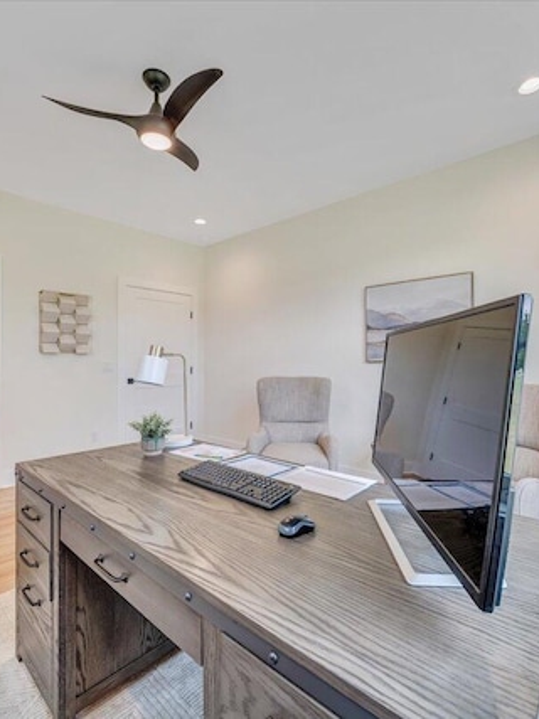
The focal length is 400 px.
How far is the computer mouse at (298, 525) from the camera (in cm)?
89.7
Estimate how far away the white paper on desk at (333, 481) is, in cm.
128.4
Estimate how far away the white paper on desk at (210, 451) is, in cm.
169.1
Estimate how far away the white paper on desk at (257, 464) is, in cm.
147.8
